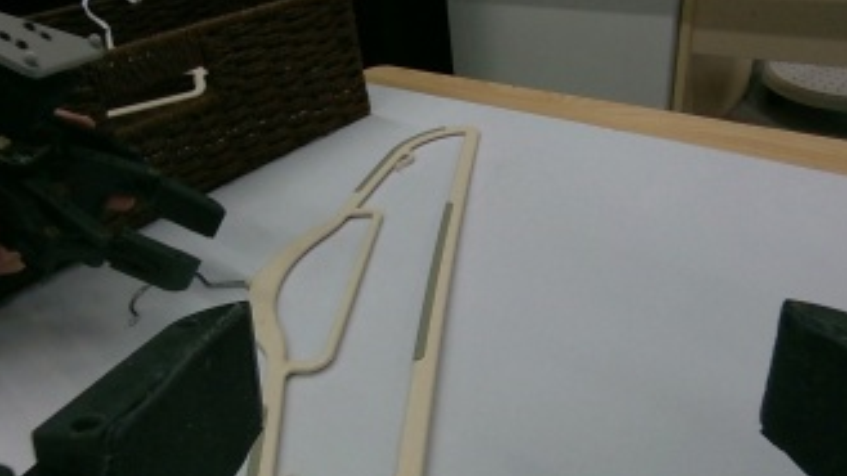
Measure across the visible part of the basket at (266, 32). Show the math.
Real size ≈ 24.0 cm
Edge pixels: (68, 106), (360, 57)
Apparent size = √((360 - 68)² + (106 - 57)²) = 296 px
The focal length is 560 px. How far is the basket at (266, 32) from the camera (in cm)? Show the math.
Depth = focal length × real size / apparent size = 560 × 24.0 / 296 = 45.4 cm
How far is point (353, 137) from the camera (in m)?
0.511
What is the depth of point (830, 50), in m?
1.210
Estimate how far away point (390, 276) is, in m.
0.341
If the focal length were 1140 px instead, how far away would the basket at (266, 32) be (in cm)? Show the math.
Depth = focal length × real size / apparent size = 1140 × 24.0 / 296 = 92.4 cm
